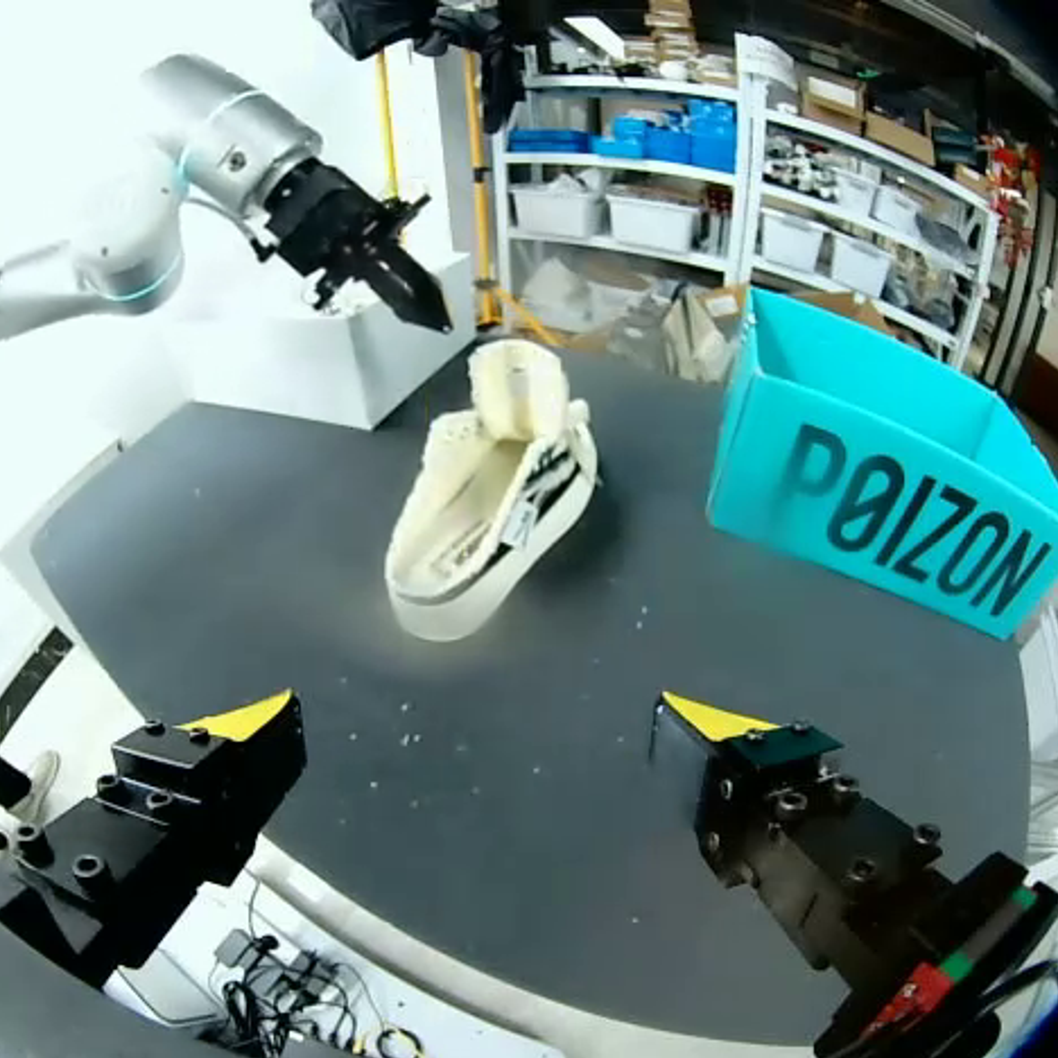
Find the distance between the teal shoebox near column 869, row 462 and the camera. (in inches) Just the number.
10.7

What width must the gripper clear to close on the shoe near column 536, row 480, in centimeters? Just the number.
12.0

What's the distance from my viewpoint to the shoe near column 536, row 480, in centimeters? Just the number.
34.4

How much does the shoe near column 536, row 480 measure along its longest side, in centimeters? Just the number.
21.6

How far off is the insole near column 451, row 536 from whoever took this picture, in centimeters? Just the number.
37.2

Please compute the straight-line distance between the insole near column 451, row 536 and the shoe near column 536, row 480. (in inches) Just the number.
3.2

